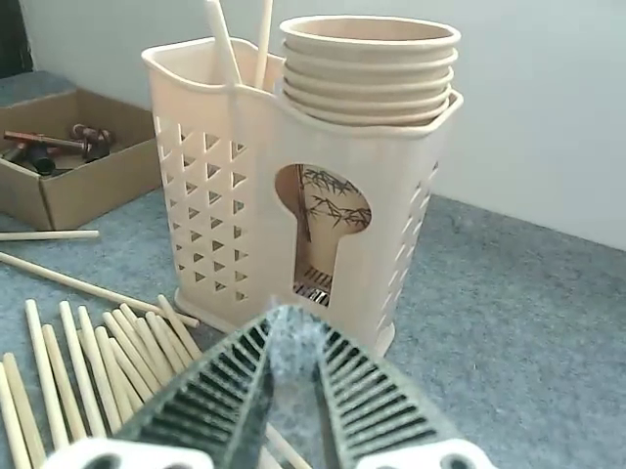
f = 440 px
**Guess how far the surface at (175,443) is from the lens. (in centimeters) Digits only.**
7.9

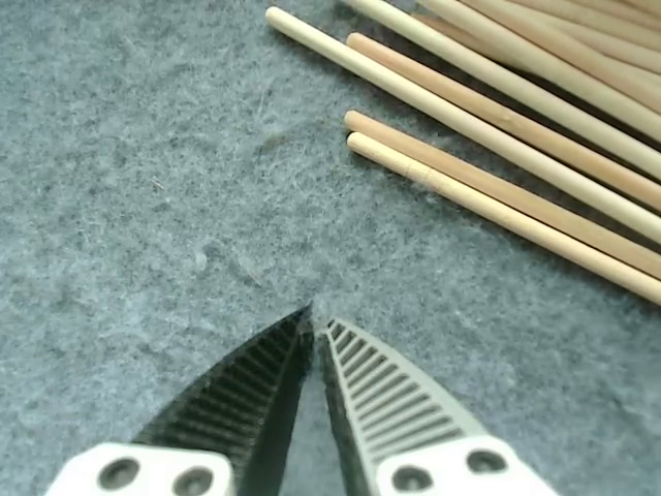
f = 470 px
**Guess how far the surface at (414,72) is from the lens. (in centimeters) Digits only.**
14.0

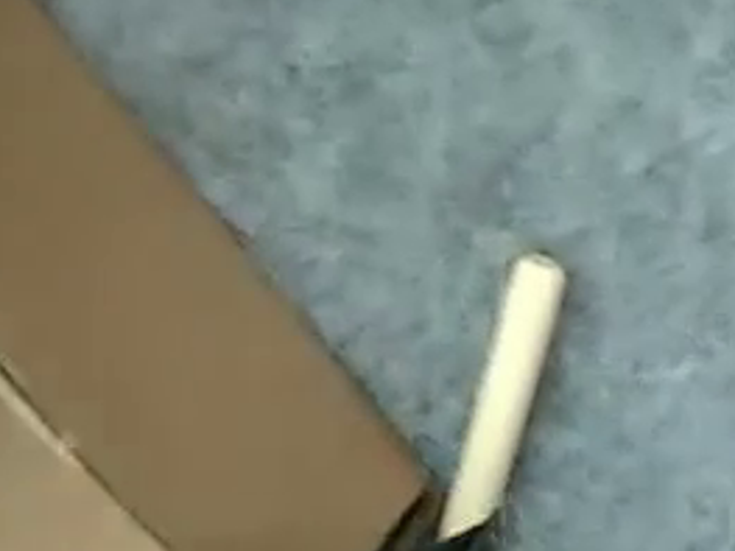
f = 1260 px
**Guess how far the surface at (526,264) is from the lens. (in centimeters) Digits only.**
13.8

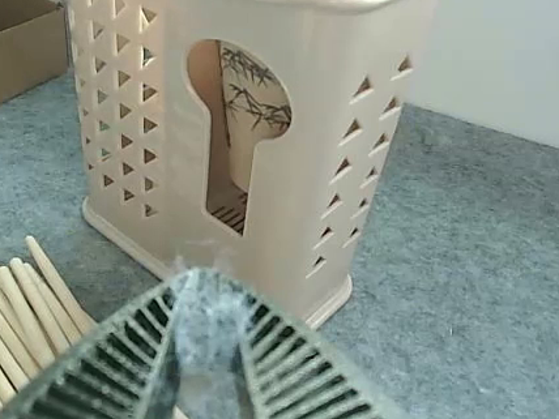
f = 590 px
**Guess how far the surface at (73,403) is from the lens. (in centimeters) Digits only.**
8.9

